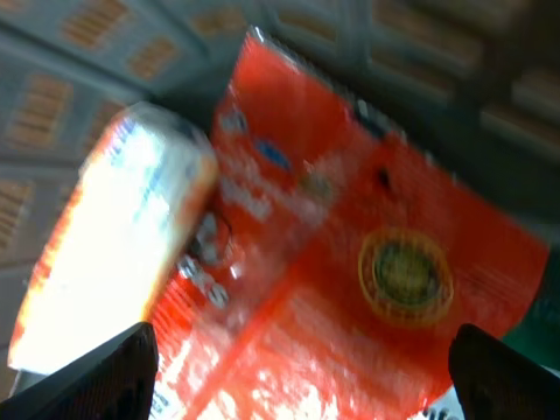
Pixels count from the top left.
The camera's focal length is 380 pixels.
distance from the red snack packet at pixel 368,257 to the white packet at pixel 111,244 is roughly 70 mm
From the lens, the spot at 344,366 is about 108 mm away.
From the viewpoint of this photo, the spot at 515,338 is 119 mm away.
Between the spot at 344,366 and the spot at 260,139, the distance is 71 mm.
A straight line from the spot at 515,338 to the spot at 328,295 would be 66 mm long.
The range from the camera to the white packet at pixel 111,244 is 100 mm.
